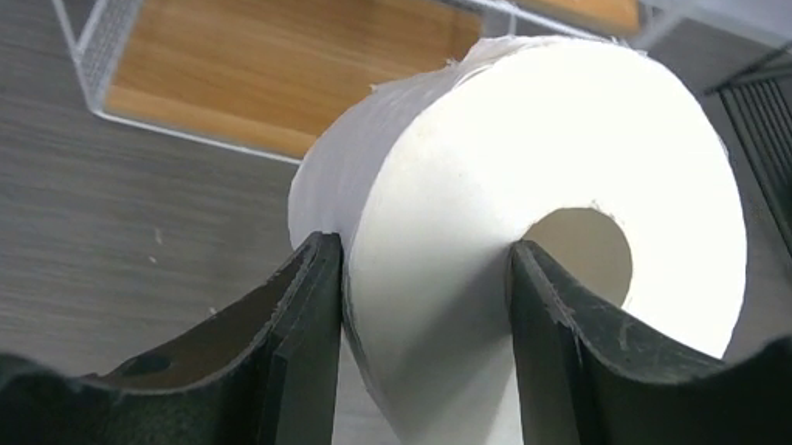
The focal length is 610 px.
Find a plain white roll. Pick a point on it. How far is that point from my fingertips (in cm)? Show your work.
Where the fingertips would meet: pixel (427, 250), depth: about 14.9 cm
Plain white roll: pixel (437, 171), depth: about 12.9 cm
Ahead = object depth - fingertip depth = 12.9 - 14.9 = -2.0 cm
Right of the fingertips: about 0.3 cm
Down from the fingertips: about -1.9 cm
Distance = sqrt(ahead^2 + right^2 + down^2) = sqrt((-2.0)^2 + 0.3^2 + (-1.9)^2) = 2.8 cm
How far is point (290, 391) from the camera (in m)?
0.090
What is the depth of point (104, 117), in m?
0.453
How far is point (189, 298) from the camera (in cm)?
43.1
